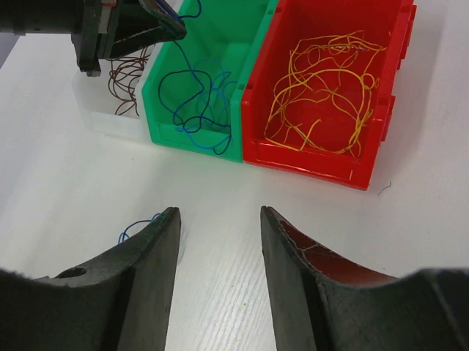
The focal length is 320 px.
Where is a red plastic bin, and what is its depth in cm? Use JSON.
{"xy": [308, 18], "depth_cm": 33.3}
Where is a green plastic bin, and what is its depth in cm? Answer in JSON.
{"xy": [226, 33], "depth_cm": 40.7}
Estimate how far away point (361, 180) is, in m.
0.270
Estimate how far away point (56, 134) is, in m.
0.503
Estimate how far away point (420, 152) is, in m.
0.290
